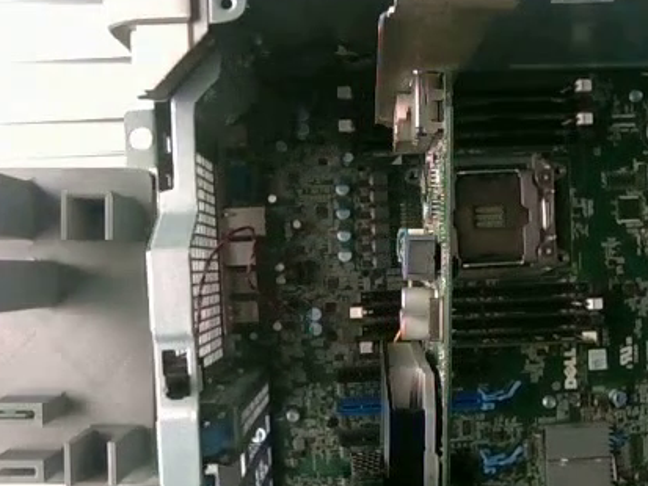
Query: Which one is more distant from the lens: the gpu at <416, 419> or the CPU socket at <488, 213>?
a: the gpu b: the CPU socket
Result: b
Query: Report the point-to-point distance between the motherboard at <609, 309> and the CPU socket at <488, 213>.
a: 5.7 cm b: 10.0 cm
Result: b
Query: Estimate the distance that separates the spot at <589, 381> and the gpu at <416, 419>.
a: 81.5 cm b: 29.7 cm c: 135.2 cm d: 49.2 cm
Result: b
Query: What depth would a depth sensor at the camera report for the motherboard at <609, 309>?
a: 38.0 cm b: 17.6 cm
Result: a
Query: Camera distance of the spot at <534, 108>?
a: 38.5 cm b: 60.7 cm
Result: a
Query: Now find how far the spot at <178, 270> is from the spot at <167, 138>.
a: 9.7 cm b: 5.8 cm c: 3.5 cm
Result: b
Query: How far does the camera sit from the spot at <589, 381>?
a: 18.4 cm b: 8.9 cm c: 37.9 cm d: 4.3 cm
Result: c
